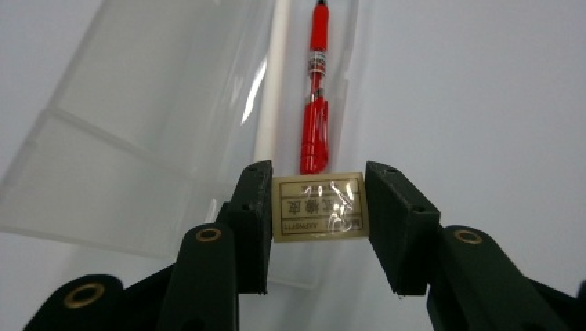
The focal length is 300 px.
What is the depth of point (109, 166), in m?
0.190
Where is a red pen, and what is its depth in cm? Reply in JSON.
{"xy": [314, 138], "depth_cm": 17.3}
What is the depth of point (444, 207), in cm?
16.6
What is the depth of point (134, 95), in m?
0.208
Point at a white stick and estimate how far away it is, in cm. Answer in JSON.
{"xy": [266, 144], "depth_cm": 17.2}
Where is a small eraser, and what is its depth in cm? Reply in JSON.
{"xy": [319, 213], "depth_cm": 9.5}
